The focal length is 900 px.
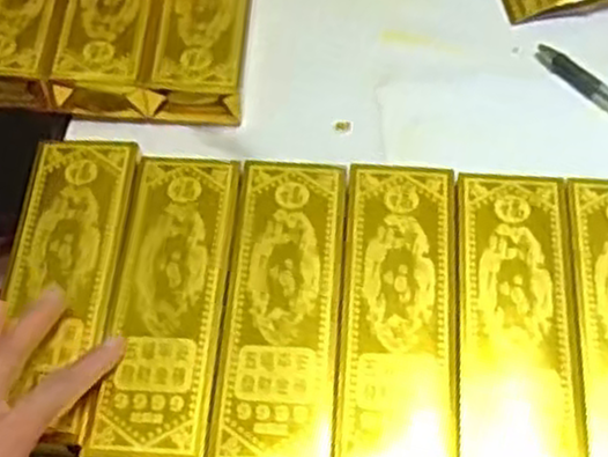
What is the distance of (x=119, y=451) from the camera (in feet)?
1.550

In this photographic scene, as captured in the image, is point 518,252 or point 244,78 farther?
point 244,78

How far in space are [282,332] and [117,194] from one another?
13.8 centimetres

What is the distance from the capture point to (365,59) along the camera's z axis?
2.098 ft

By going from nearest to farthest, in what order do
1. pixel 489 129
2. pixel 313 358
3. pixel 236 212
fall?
pixel 313 358 → pixel 236 212 → pixel 489 129

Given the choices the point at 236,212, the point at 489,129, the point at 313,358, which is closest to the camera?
the point at 313,358

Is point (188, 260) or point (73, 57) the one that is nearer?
point (188, 260)

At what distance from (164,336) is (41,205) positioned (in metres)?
0.122

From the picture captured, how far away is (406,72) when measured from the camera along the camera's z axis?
634 millimetres

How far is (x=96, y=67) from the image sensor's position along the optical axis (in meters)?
0.593

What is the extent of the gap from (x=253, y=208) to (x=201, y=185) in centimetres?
3.7

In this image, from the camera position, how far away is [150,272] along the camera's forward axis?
52.2cm

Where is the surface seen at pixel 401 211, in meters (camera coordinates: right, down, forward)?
(0.058, -0.010, 0.535)

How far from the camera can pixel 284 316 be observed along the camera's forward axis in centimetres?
50.7

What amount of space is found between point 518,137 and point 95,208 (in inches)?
11.16

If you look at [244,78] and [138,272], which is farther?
[244,78]

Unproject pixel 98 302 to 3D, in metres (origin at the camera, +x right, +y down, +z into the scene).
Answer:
(-0.118, 0.043, 0.517)

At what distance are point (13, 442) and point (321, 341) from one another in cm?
17.0

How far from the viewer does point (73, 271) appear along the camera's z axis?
20.71 inches

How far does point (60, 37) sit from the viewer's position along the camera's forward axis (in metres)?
0.603

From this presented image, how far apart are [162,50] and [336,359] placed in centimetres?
24.5

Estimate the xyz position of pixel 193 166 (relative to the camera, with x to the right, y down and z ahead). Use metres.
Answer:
(-0.069, -0.039, 0.562)

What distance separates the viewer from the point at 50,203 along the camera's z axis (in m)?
0.551
